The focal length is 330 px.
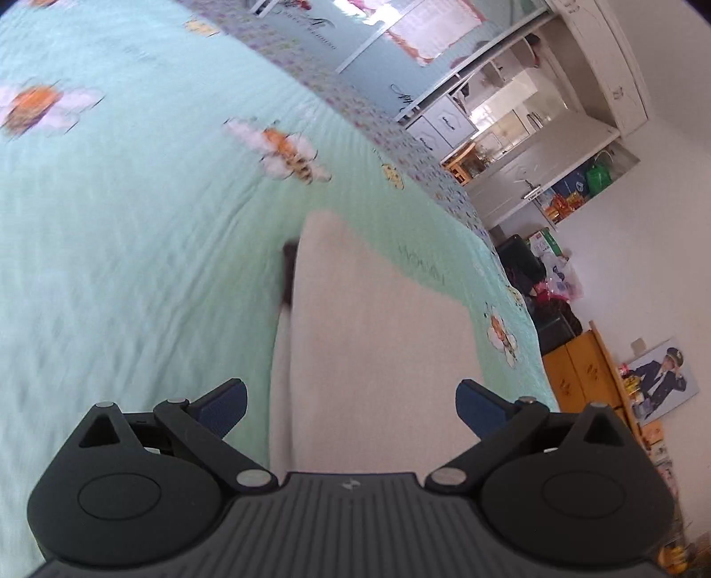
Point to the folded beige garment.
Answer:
(377, 333)

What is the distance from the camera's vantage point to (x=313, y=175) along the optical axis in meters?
0.410

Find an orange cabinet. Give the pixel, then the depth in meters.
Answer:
(578, 369), 1.200 meters

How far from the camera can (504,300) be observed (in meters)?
0.827

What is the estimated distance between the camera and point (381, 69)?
1800 millimetres

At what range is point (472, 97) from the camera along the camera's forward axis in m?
2.149

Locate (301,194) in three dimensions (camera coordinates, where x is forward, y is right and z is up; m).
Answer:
(0.359, -0.055, 0.120)

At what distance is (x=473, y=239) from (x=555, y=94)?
3.008m

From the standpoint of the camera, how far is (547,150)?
7.756 feet

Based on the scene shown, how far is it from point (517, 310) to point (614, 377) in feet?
2.336

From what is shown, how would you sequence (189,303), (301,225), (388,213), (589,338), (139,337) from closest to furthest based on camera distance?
(139,337) → (189,303) → (301,225) → (388,213) → (589,338)

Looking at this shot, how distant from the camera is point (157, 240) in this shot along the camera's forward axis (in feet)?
0.627

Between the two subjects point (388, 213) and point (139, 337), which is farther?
point (388, 213)

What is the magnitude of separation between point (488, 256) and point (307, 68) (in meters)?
0.792

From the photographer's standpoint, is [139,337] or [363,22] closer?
[139,337]

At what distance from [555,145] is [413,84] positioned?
1471mm

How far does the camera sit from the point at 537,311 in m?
1.529

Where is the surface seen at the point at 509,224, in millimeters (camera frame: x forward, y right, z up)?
(2471, 1333, 636)

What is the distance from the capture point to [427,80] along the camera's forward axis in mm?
1852
